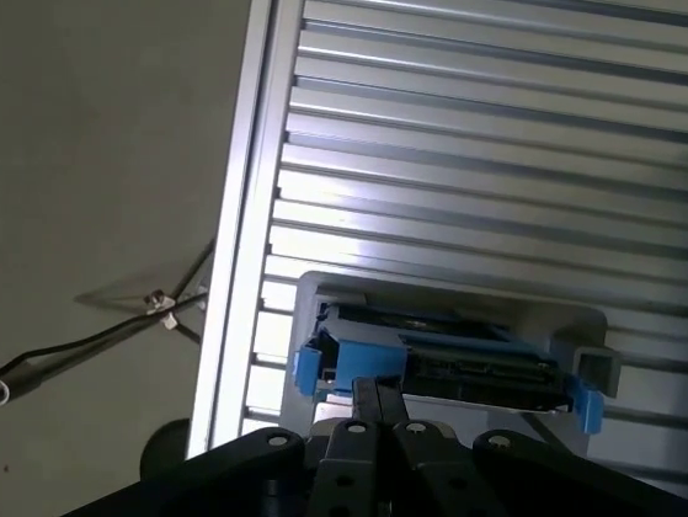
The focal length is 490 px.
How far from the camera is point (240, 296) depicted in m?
0.346

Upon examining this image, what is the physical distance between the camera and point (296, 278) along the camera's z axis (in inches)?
13.60

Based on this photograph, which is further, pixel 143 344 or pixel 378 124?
pixel 143 344

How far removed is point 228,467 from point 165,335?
1168mm

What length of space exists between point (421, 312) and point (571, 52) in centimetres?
20.8

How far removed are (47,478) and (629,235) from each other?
1399mm

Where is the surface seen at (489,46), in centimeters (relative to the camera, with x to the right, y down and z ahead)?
(10.1, -14.8, 33.7)

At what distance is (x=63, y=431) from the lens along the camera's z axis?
1.196 meters

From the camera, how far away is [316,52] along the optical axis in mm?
342

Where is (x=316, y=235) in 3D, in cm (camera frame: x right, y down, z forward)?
(-1.9, -1.6, 34.5)

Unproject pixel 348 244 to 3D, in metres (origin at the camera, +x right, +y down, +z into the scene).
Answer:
(0.003, -0.010, 0.345)

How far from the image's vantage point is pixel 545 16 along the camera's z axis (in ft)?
1.098

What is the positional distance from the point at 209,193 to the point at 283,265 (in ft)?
2.840

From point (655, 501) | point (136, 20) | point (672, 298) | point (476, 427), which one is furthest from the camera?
point (136, 20)

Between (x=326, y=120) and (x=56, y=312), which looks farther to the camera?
(x=56, y=312)

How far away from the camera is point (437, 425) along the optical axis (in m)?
0.122

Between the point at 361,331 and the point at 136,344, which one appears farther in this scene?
the point at 136,344

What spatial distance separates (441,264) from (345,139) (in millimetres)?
110

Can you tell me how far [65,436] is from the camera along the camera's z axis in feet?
3.927

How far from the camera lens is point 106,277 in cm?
116.5

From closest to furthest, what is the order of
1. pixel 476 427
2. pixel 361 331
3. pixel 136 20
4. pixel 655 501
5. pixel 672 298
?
pixel 655 501 < pixel 361 331 < pixel 476 427 < pixel 672 298 < pixel 136 20

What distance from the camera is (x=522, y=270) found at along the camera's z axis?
34.3 cm

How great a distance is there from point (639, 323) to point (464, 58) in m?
0.223
